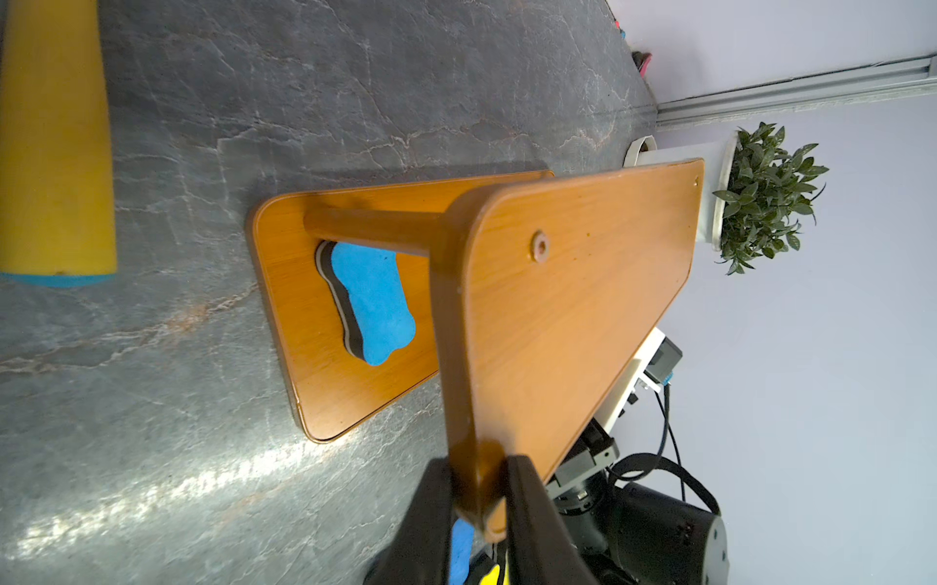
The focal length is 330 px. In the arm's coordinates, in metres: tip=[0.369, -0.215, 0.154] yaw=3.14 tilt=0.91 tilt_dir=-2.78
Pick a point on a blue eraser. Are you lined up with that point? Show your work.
Blue eraser: pixel (359, 271)
Going straight down, the gripper lands at: (290, 362)
Error right in the image ≈ 0.028 m
Error up in the image ≈ 0.045 m
Image right, in the arm's axes = (cos(yaw), sin(yaw)) = (cos(3.14), sin(3.14)) = (-1.000, 0.002)
Image up, in the arm's axes = (-sin(yaw), cos(yaw)) = (-0.002, -1.000)
Move = error right * image right + error up * image up = 0.028 * (-1.000, 0.002) + 0.045 * (-0.002, -1.000) = (-0.028, -0.045) m
Goal = tip + move = (0.369, -0.215) + (-0.028, -0.045) = (0.341, -0.260) m
Length of the move = sqrt((-0.028)^2 + (-0.045)^2) = 0.053 m
Lined up (within 0.02 m)? 0.053 >= 0.02, so no
